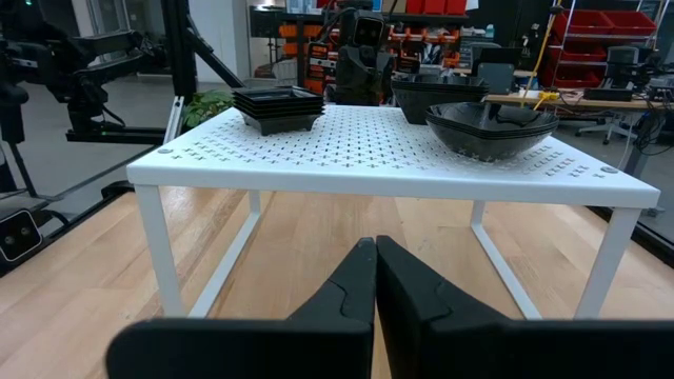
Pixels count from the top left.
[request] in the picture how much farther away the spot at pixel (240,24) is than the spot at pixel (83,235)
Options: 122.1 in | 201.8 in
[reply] 122.1 in
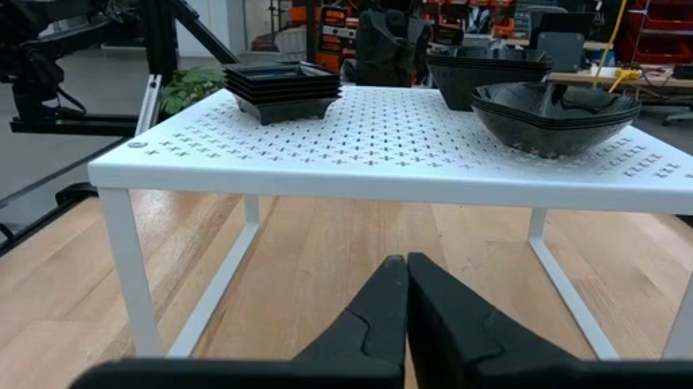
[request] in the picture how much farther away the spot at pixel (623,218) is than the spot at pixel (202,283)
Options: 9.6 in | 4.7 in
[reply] 4.7 in
